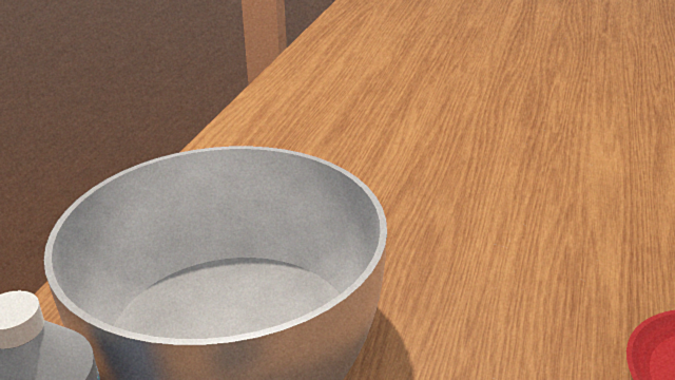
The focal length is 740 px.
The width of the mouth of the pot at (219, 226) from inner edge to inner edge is 22.3 centimetres.
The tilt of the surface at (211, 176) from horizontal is 87 deg.
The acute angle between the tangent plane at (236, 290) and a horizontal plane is 0 deg.
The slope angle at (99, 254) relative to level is 81 deg.
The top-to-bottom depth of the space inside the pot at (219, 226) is 9.8 centimetres.
